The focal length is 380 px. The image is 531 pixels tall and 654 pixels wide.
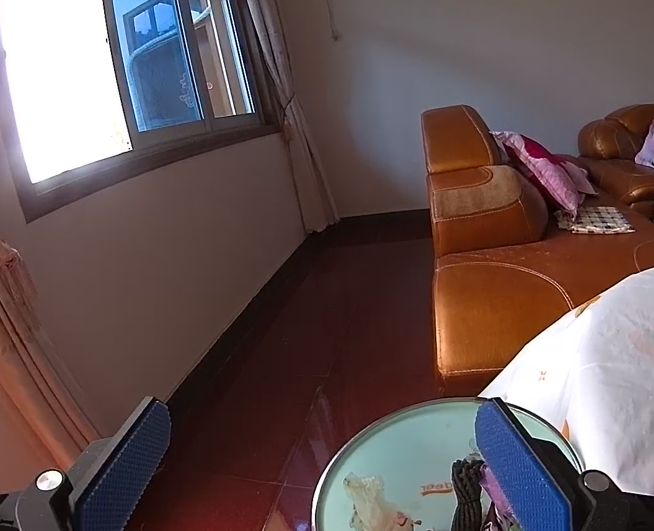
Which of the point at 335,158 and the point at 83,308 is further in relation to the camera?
the point at 335,158

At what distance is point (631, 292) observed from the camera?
0.40 m

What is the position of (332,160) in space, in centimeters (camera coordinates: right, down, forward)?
(4.1, -76.3, 270.2)

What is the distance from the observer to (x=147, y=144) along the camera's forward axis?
1.32 m

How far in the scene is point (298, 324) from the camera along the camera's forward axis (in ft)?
6.01

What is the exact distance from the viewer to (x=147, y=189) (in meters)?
1.25

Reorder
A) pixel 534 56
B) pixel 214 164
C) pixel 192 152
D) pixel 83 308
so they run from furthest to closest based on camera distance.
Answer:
pixel 534 56
pixel 214 164
pixel 192 152
pixel 83 308

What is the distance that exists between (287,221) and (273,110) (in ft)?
2.44

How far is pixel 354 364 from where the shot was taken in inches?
57.02

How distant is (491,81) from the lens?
225.5 cm

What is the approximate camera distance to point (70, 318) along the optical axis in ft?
2.90

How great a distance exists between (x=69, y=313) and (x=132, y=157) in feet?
1.96

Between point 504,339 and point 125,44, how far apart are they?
168.7cm

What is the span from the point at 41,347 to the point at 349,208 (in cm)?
237.0

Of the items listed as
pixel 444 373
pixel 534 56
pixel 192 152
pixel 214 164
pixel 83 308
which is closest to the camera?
pixel 444 373

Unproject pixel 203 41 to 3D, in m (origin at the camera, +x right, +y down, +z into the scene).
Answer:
(-0.687, -1.282, 1.818)

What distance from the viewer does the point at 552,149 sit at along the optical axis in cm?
231.1

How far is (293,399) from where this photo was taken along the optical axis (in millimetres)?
1312

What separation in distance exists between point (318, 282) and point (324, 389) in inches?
38.22

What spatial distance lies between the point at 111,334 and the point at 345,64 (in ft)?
7.50

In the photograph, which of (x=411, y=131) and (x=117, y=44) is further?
(x=411, y=131)

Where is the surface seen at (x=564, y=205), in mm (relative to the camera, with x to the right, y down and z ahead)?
(937, -255, 1296)
